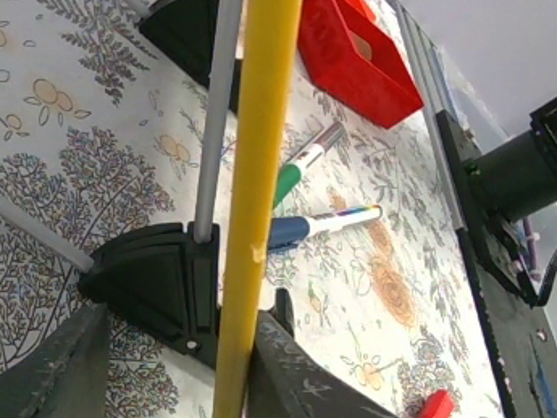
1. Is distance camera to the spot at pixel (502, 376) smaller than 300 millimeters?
No
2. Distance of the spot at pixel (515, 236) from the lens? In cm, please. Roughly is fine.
It's about 63 centimeters away.
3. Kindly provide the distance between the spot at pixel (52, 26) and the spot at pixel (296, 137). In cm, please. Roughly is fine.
Around 16 centimeters, point to point.
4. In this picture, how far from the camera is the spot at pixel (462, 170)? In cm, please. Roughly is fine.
It's about 61 centimeters away.
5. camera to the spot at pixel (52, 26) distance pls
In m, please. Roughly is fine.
About 0.25 meters.
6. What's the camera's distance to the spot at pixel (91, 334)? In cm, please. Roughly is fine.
It's 12 centimeters away.
